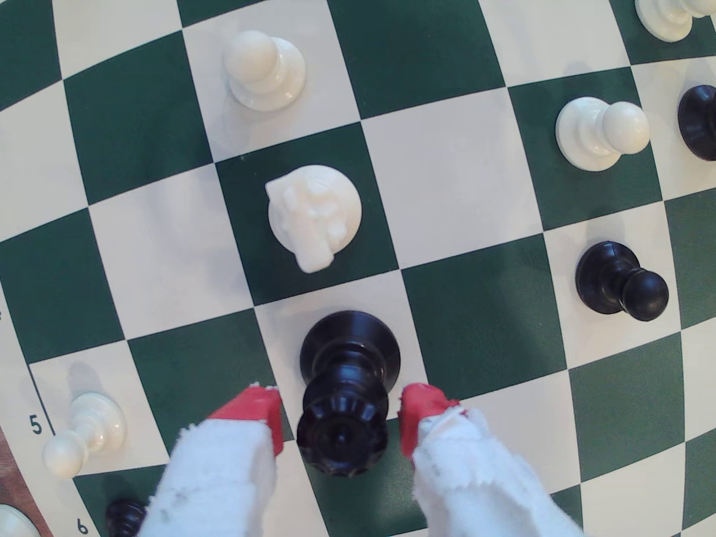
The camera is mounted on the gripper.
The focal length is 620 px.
spatial distance the surface at (318,339) to the surface at (238,162) (cm): 4.7
the surface at (357,277) / the surface at (405,90) distance (cm): 4.7
range to the surface at (405,90) (cm): 14.1
distance from camera to the surface at (357,277) (cm): 14.8
